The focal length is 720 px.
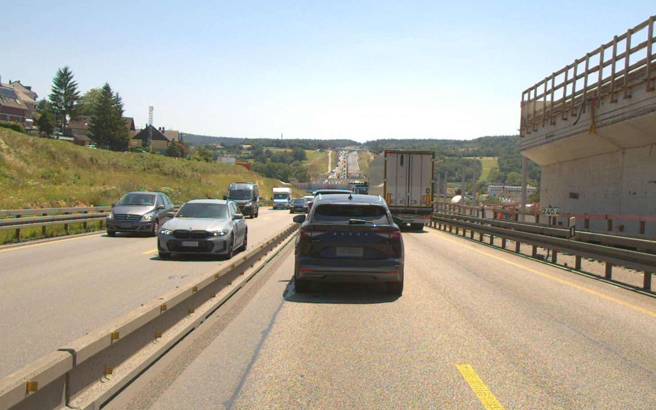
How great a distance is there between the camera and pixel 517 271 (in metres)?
16.3

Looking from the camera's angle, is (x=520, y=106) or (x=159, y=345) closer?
(x=159, y=345)

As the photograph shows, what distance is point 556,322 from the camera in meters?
9.32

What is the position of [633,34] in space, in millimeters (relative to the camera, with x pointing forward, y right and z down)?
(21253, 9179, -4892)

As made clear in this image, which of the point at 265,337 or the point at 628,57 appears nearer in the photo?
the point at 265,337

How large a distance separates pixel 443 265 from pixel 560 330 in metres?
8.59

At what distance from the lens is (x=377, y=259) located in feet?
35.8

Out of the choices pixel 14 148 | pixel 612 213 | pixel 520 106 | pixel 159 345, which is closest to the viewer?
pixel 159 345

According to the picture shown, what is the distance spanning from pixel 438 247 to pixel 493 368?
17.7 meters

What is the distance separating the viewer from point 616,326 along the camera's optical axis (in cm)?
910

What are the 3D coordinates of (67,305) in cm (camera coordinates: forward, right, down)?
(1030, -369, 136)

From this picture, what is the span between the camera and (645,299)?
38.9 ft

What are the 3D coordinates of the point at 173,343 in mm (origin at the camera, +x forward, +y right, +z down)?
(7310, -1558, 1332)

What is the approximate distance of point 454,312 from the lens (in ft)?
33.0

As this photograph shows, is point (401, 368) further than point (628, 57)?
No

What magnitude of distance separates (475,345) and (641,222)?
1738 cm

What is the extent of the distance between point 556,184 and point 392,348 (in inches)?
1050

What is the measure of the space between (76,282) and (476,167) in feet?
147

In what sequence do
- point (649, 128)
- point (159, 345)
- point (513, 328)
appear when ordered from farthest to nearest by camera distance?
point (649, 128)
point (513, 328)
point (159, 345)

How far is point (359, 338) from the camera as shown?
8.11 m

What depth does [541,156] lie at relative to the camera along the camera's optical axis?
108ft

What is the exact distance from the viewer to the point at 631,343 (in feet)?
26.5

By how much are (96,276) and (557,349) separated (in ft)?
31.5
